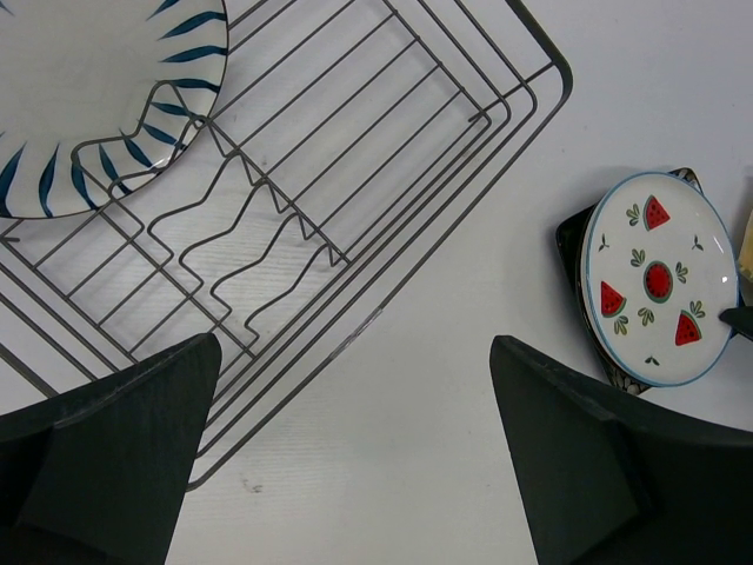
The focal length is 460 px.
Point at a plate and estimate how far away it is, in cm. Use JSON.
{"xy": [657, 258], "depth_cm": 44.3}
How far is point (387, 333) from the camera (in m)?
0.414
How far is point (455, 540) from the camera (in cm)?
42.2
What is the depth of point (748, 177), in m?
0.528
